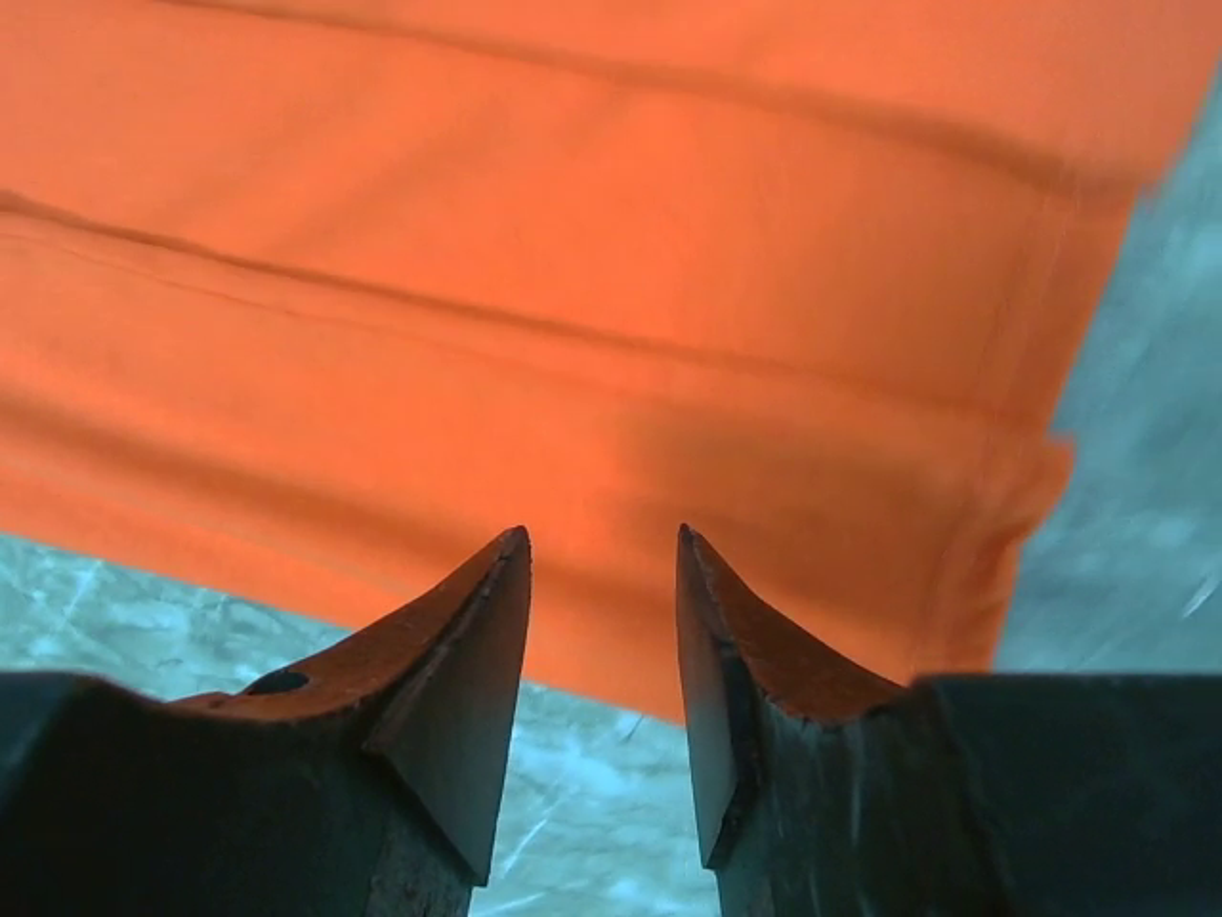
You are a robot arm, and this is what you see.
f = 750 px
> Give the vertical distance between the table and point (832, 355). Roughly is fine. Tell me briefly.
It's 0 cm up.
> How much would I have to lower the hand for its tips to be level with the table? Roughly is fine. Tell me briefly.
I'd estimate 4 cm.
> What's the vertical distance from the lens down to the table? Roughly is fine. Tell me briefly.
It's 18 cm up.
